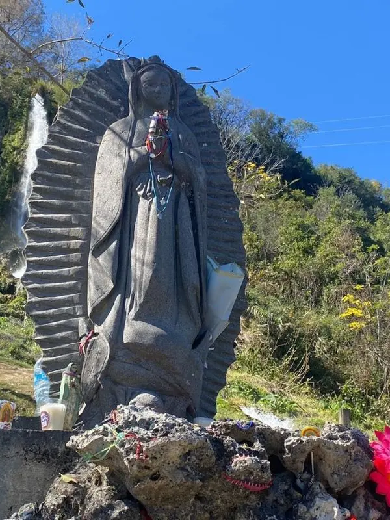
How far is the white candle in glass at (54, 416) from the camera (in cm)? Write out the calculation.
Endpoints: (53, 402), (53, 430)
Physical size ≈ 13.4 cm
Apparent size = 430 − 402 = 28 px
Focal length ≈ 710 px
Distance = focal length × physical size ÷ apparent size = 710 × 13.4 ÷ 28 = 339.8 cm
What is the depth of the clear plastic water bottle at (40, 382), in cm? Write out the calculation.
Endpoints: (39, 358), (39, 411)
Physical size ≈ 28.8 cm
Apparent size = 411 − 358 = 53 px
Distance = focal length × physical size ÷ apparent size = 710 × 28.8 ÷ 53 = 385.8 cm
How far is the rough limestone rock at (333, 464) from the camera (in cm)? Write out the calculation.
Endpoints: (282, 457), (372, 457)
Physical size ≈ 31.0 cm
Apparent size = 372 − 282 = 90 px
Distance = focal length × physical size ÷ apparent size = 710 × 31.0 ÷ 90 = 244.6 cm
